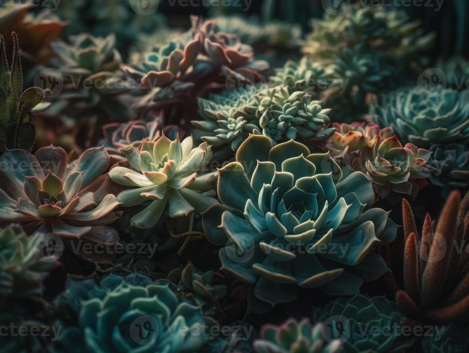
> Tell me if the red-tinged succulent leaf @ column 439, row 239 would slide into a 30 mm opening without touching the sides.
yes
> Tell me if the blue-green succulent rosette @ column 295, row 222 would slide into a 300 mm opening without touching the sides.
yes
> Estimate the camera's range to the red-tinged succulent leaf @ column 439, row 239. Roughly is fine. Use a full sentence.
Along the camera's viewing axis, the red-tinged succulent leaf @ column 439, row 239 is 460 mm out.
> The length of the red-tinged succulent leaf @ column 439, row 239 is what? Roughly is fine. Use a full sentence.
The longest visible dimension of the red-tinged succulent leaf @ column 439, row 239 is 86 mm.
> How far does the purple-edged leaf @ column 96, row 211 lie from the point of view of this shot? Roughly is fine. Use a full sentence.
The camera is separated from the purple-edged leaf @ column 96, row 211 by 499 mm.
